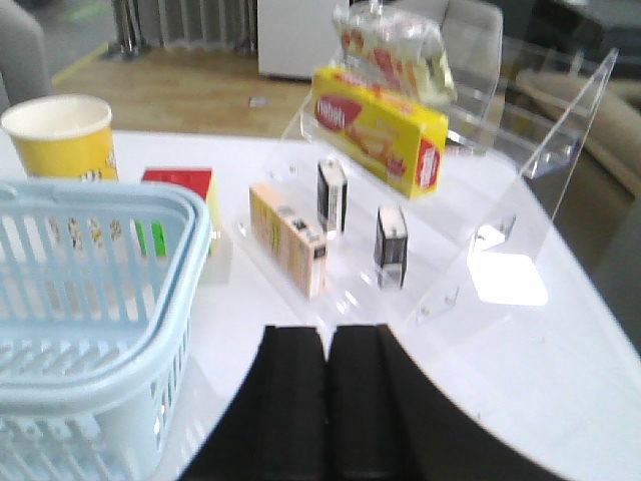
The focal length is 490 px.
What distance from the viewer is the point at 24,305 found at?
1.659ft

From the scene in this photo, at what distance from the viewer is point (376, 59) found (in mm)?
547

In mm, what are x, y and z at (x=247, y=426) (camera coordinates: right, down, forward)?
(-11, 32, 81)

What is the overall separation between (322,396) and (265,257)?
57.1 cm

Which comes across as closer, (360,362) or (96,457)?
(360,362)

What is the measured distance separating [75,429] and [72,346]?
0.216 metres

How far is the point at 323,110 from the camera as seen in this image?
0.602 m

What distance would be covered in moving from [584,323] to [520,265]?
0.367ft

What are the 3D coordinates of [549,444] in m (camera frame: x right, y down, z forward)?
(0.218, 0.202, 0.467)

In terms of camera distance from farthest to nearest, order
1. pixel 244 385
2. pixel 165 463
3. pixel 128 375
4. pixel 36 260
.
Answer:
pixel 36 260 → pixel 165 463 → pixel 128 375 → pixel 244 385

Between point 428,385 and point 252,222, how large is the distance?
595 millimetres

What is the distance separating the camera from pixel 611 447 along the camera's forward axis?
46.7 centimetres

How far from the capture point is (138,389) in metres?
0.292

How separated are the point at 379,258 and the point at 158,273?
0.713 ft

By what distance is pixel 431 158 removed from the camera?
0.497 meters

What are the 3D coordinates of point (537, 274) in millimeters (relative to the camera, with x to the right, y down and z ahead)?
(294, 60, 664)

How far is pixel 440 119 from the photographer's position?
1.579ft

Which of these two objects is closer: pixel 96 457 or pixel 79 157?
pixel 96 457

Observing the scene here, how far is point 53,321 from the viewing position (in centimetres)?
51.8

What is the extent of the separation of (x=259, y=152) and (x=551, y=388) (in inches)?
23.56

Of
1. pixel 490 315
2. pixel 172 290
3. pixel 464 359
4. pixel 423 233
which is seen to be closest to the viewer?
pixel 172 290

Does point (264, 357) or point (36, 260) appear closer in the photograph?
point (264, 357)

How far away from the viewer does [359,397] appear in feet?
0.296
